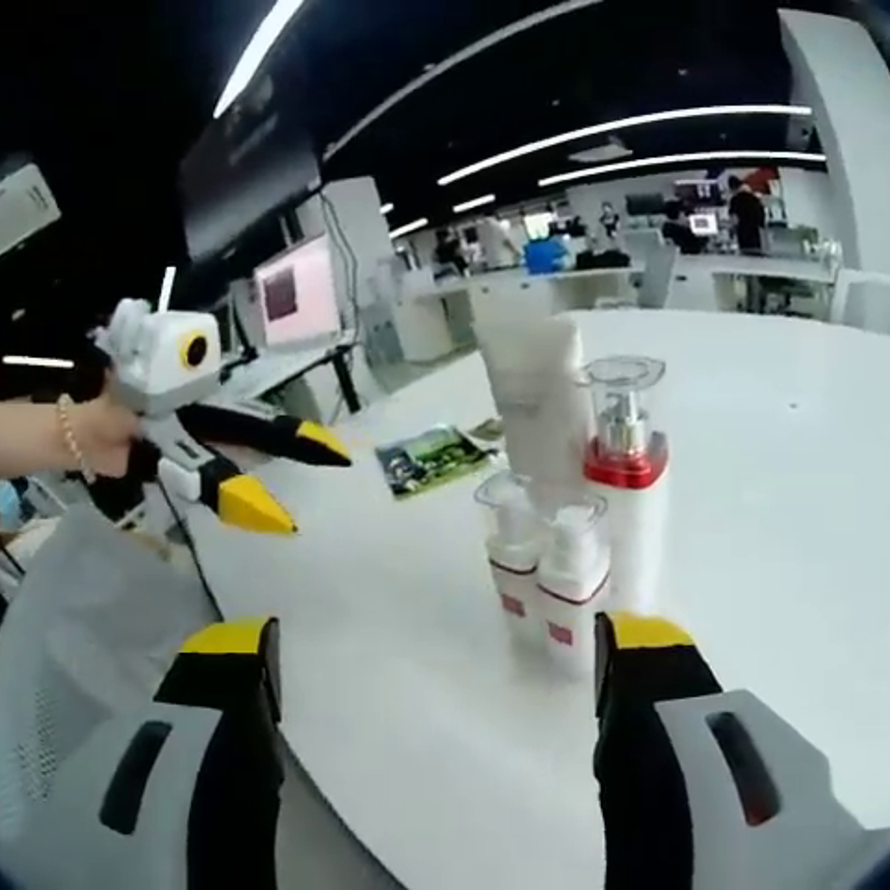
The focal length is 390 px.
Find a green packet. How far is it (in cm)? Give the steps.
Location: (434, 451)
Edge pixels: (384, 476), (476, 441)
Apparent size = sqrt((476 - 384)^2 + (476 - 441)^2) = 98 px
Physical size ≈ 12.6 cm
Distance = focal length * physical size / apparent size = 390 * 12.6 / 98 = 50.1 cm
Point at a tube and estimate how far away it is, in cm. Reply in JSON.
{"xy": [533, 399], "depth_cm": 19.5}
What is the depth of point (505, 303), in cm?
277.0
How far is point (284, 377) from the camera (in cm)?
69.6
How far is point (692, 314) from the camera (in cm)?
84.7
